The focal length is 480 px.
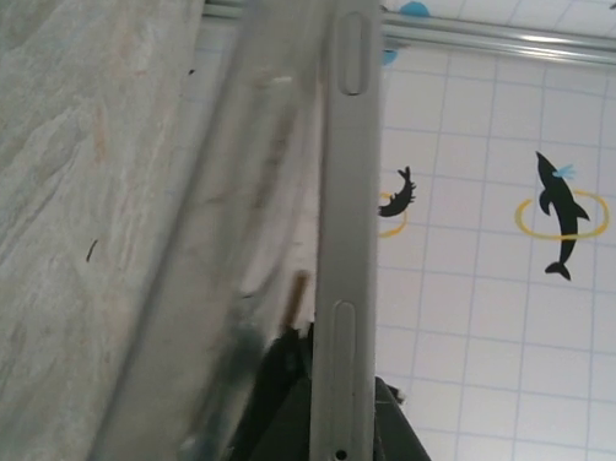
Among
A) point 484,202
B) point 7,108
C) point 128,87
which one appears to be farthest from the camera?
point 484,202

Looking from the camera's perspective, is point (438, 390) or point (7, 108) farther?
point (438, 390)

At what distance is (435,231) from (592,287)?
239 millimetres

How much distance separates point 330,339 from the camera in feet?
0.227

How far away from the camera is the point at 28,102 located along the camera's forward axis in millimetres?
369

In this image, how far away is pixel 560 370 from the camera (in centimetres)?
65.1

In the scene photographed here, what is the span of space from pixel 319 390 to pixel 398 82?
724 millimetres

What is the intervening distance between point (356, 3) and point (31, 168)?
0.378 meters

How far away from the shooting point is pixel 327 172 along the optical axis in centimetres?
7.2

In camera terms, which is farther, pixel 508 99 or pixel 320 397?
pixel 508 99

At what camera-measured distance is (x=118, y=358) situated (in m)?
0.576

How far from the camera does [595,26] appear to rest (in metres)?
0.672

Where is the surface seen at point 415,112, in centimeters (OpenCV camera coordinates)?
(16.3, -17.9, 72.5)

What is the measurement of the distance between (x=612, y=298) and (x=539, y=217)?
0.506 feet

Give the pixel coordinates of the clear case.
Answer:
(228, 237)

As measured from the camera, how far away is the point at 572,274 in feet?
2.204

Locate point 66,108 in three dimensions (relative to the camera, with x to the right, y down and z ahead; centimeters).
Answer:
(-20.4, -10.3, 41.6)

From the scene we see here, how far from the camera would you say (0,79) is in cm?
33.8
